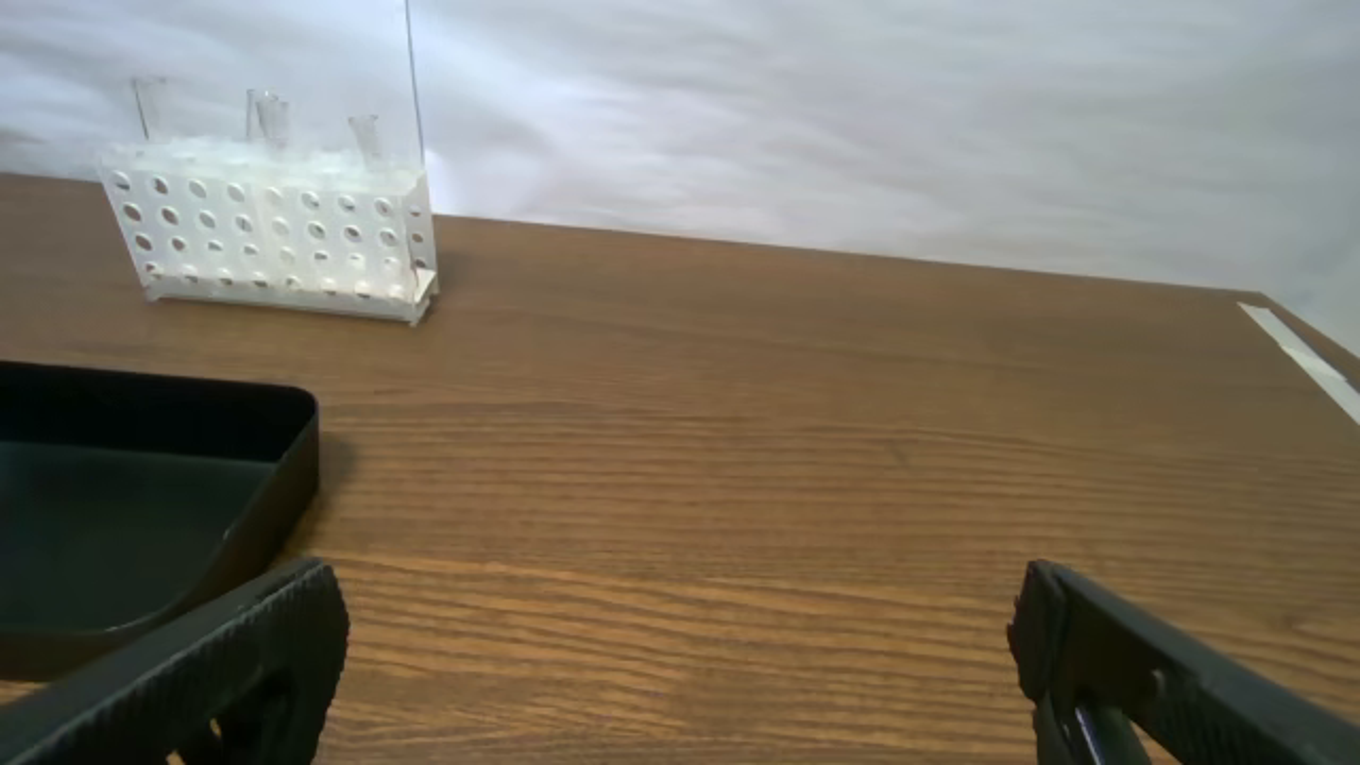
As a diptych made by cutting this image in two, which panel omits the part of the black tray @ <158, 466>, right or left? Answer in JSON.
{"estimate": "right"}
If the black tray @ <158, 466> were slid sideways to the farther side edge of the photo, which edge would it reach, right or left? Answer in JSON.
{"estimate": "right"}
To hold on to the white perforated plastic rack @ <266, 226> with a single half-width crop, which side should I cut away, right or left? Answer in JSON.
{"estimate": "right"}
